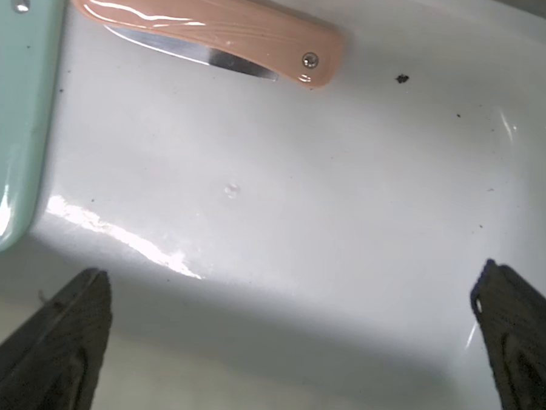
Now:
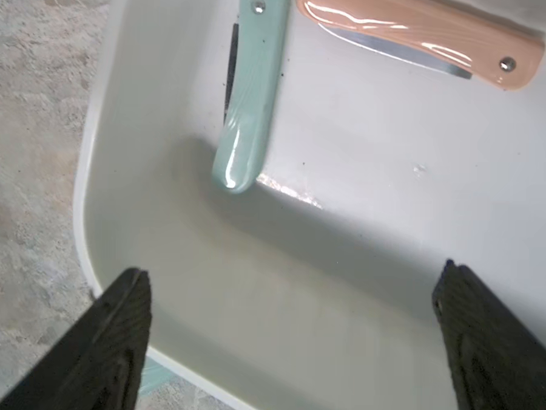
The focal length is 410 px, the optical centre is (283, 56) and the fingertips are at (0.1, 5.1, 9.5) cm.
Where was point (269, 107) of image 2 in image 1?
[42, 132]
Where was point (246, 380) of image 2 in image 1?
out of view
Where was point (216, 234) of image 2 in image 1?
out of view
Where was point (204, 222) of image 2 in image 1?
out of view
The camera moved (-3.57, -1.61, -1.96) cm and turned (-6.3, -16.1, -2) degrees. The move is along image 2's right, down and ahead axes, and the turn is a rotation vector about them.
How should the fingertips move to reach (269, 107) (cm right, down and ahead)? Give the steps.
In image 1: (42, 132)
Lens distortion: small
Corrected for the turn = (42, 132) rotated by (6.3, 16.1, 2) degrees = (179, 75)
Disparity in x = 179 - 269 = -90 px
Pixels from centre = 179 - 283 = -104 px
Depth = (focal length * move right - pixels from centre * move ahead) / disparity = (410 * (-3.57) - (-104) * (-1.96)) / (-90) = (-1463.7 - 203.84) / (-90) = -1667.54 / (-90) = 18.5 cm
Right of the camera = (x - centre x) * depth / focal length = (269 - 283) * 18.5 / 410 = -0.6 cm
Down from the camera = (y - centre y) * depth / focal length = (107 - 56) * 18.5 / 410 = 2.3 cm
From the fingertips = (right, down, depth) - fingertips = (-0.6, 2.3, 18.5) - (0.1, 5.1, 9.5) = (-0.7, -2.8, 9.0) cm
Between the fingers? no
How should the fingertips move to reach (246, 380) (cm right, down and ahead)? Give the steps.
In image 1: out of view, so can't triangulate
Depth by eye: about 16.0 cm
Right of the camera: about -1.5 cm
Down from the camera: about 11.8 cm
From the fingertips = (right, down, depth) - fingertips = (-1.5, 11.8, 16.0) - (0.1, 5.1, 9.5) = (-1.6, 6.7, 6.5) cm
Between the fingers? no
